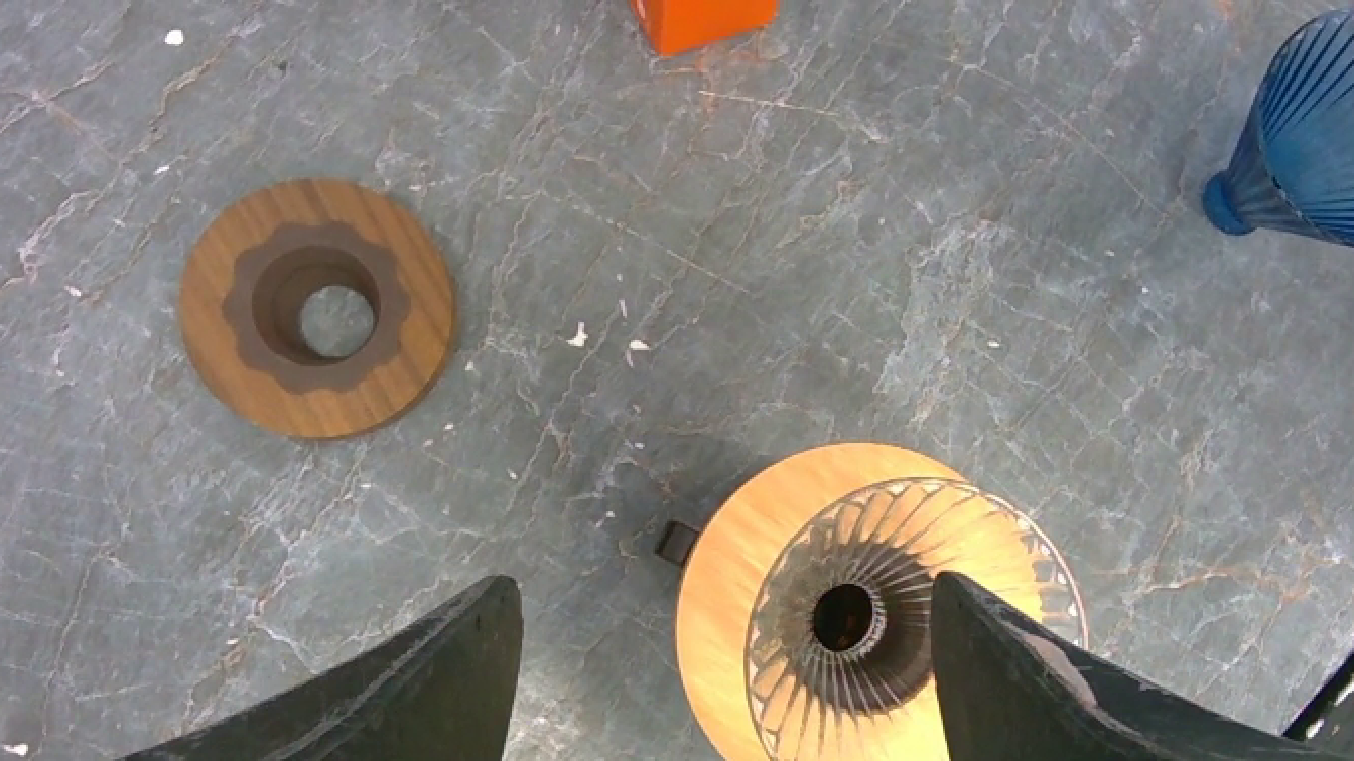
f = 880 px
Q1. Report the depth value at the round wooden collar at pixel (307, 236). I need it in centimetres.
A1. 32.9

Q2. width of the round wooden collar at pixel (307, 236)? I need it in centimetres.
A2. 9.9

